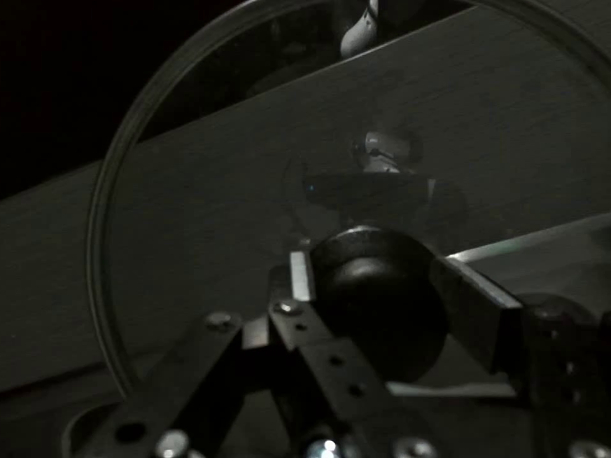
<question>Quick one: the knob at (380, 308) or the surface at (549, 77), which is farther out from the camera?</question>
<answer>The surface at (549, 77).</answer>
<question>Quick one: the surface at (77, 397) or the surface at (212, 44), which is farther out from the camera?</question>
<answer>The surface at (77, 397).</answer>
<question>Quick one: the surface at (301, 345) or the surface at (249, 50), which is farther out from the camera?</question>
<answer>The surface at (249, 50).</answer>
